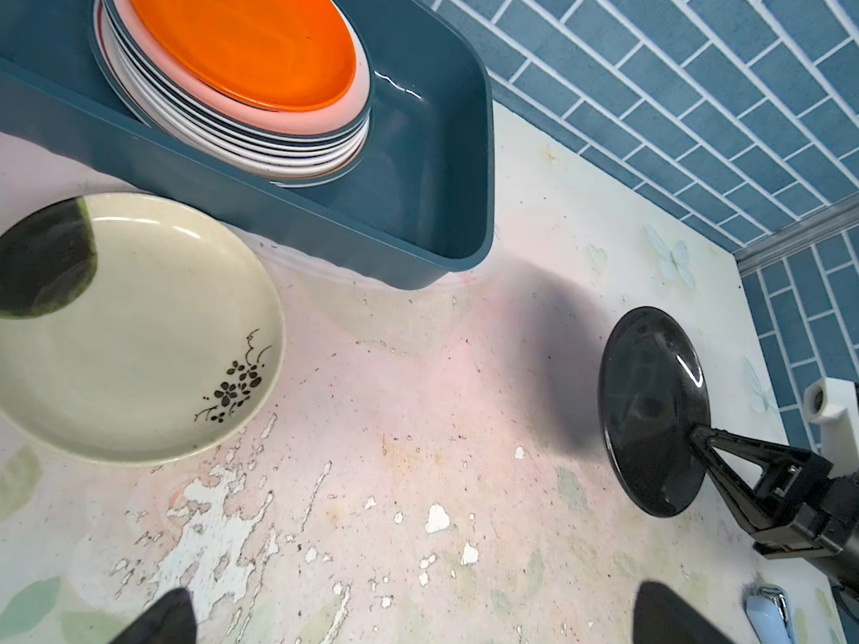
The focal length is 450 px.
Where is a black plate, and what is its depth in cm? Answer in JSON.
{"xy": [654, 401], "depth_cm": 36.4}
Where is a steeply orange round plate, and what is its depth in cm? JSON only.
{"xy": [227, 4], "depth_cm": 30.3}
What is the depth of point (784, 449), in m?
0.334
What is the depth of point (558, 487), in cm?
39.4
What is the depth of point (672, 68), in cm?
53.6
